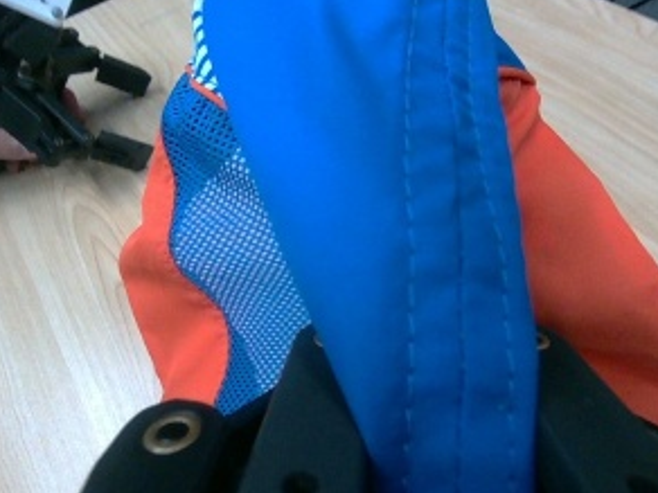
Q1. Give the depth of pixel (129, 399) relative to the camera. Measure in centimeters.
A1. About 28.2cm from the camera.

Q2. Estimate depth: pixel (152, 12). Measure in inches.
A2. Roughly 20.4in.

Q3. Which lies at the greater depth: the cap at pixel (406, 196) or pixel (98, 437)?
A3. That's pixel (98, 437).

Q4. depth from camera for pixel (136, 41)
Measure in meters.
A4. The depth is 0.492m.

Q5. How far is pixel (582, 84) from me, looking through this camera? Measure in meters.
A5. That's 0.371m.

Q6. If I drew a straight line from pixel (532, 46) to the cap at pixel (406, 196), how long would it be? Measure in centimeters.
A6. I get 40.6cm.

